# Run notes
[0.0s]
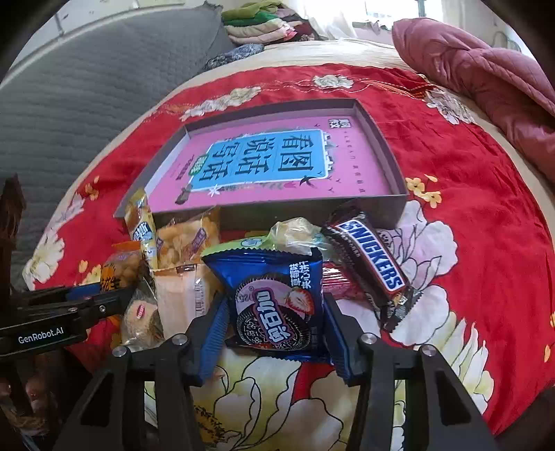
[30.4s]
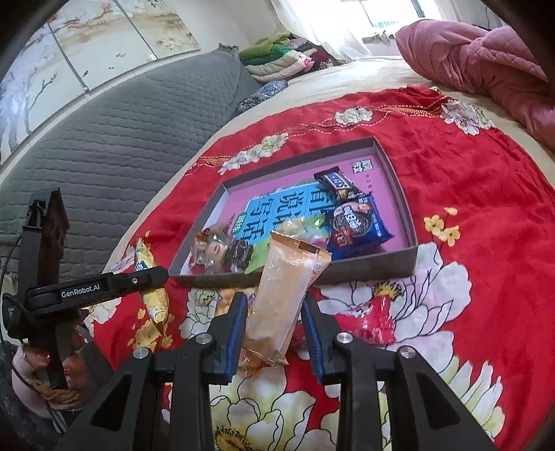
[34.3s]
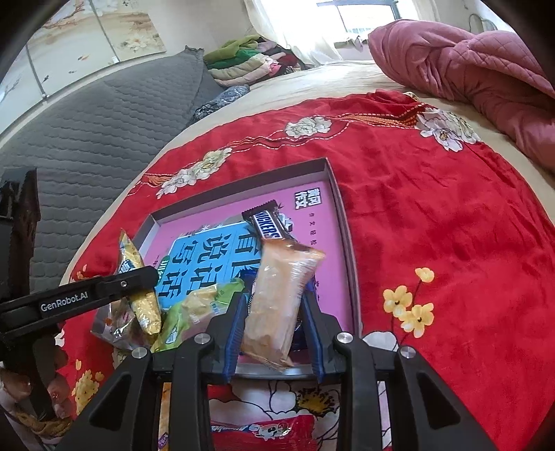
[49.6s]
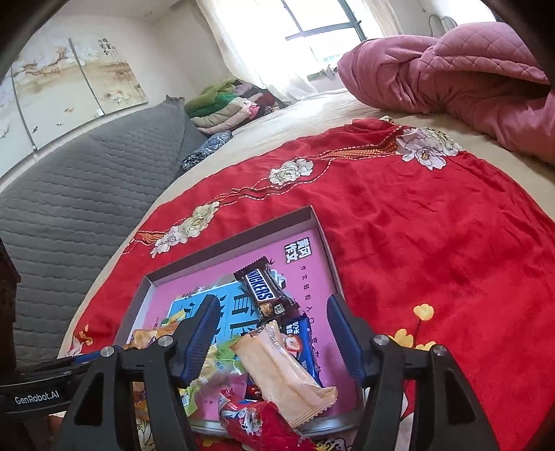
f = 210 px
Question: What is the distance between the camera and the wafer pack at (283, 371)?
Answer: roughly 10.2 cm

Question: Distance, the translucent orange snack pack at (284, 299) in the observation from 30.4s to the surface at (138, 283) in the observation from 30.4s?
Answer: roughly 13.7 cm

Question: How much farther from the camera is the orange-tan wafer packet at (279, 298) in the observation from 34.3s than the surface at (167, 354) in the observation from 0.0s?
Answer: 4.8 cm

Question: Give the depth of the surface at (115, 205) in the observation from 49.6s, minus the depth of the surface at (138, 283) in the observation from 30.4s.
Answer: 57.1 cm

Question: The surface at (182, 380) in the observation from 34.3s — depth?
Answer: roughly 5.1 cm

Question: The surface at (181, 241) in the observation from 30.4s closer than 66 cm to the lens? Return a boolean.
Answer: true

